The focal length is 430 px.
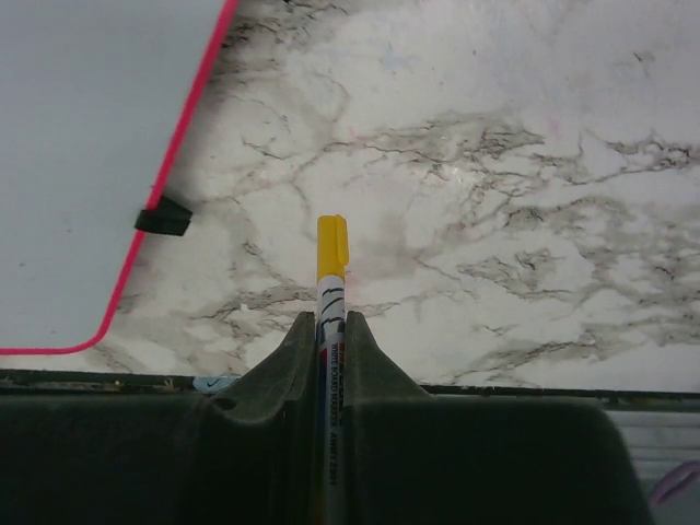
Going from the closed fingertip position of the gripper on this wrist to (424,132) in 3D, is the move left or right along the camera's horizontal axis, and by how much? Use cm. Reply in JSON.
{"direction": "right", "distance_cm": 5.0}

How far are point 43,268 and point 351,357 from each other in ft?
0.778

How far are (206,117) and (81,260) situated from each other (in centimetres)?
11.5

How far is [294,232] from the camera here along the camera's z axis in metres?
0.296

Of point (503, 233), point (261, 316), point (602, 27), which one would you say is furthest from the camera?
point (261, 316)

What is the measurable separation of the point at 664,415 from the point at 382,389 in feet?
1.404

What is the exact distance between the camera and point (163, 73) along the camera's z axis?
0.212 metres

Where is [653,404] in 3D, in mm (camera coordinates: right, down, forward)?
(269, 125, 380)

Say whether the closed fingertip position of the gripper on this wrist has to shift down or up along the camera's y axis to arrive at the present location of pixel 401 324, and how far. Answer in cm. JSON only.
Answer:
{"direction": "down", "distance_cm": 2.6}

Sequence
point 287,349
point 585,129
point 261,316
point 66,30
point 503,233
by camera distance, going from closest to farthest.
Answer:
point 287,349 < point 66,30 < point 585,129 < point 503,233 < point 261,316

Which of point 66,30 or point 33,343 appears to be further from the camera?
point 33,343

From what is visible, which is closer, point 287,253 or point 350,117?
point 350,117

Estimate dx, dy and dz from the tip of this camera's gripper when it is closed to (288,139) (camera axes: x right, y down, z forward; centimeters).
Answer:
(-3.4, -9.7, 11.6)

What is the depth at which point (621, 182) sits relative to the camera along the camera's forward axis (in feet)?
0.915

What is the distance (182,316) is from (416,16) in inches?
10.25

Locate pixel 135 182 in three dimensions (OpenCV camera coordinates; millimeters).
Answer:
(-124, -47, 242)

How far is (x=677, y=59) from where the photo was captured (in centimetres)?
24.4

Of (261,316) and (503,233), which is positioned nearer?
(503,233)

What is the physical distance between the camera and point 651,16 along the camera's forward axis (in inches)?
9.19

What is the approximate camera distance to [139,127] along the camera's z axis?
0.735 feet

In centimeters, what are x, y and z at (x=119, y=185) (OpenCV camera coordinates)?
(-13.1, -4.5, 23.9)

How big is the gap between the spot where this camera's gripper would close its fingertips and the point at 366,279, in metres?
0.166

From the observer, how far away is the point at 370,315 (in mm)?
330

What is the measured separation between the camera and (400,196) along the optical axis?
28.3 centimetres

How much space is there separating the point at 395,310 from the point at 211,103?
19.0 cm

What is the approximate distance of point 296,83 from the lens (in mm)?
249

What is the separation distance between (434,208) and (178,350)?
23.1 centimetres
